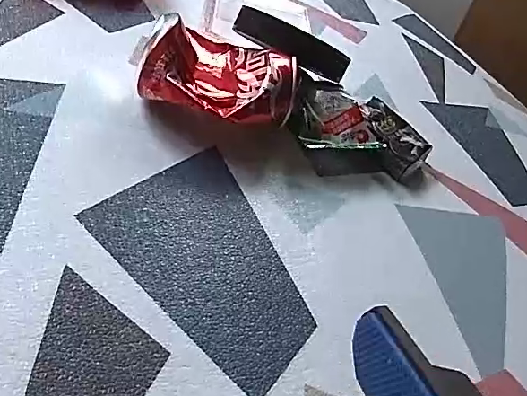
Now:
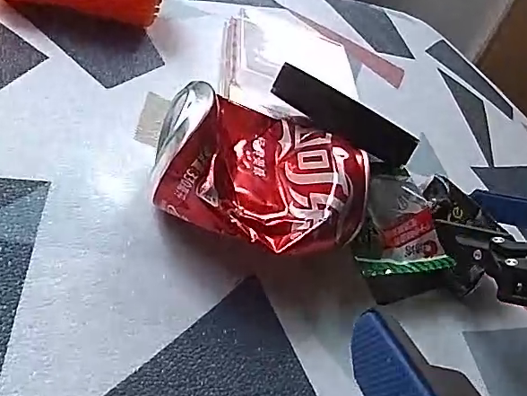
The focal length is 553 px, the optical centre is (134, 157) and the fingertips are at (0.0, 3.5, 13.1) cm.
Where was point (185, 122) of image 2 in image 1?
[156, 35]
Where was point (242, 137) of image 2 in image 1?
[206, 53]
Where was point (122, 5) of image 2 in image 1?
out of view
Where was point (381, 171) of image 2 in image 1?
[325, 86]
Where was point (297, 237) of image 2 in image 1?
[238, 108]
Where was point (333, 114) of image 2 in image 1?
[285, 46]
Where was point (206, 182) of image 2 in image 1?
[171, 70]
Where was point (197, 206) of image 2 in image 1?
[165, 86]
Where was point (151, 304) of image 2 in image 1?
[135, 154]
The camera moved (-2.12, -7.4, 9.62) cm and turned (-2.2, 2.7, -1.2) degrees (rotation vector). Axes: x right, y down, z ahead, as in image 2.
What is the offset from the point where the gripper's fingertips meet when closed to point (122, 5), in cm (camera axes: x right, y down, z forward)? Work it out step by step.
Same point in image 1: out of view, so can't triangulate
Depth: about 36.1 cm
Right of the camera: about -0.8 cm
Down from the camera: about -10.2 cm
From the fingertips = (right, down, depth) - fingertips = (-0.8, -10.2, 36.1) - (0.0, 3.5, 13.1) = (-0.8, -13.7, 23.0) cm
Between the fingers? no
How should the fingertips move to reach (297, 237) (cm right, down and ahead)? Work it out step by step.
Same point in image 1: (238, 108)
Lens distortion: small
Without the rotation = (238, 108) rotated by (2.2, -2.7, 1.2) degrees = (213, 89)
Parallax in y = 89 - 237 = -148 px
Pixels from centre = 89 - 157 = -68 px
Depth = (focal length * move down - pixels from centre * move ahead) / parallax = (553 * (-7.4) - (-68) * 9.62) / (-148) = (-4092.2 - (-654.16)) / (-148) = -3438.04 / (-148) = 23.2 cm
Right of the camera: about 7.1 cm
Down from the camera: about 3.5 cm
From the fingertips = (right, down, depth) - fingertips = (7.1, 3.5, 23.2) - (0.0, 3.5, 13.1) = (7.1, 0.0, 10.1) cm
Between the fingers? no
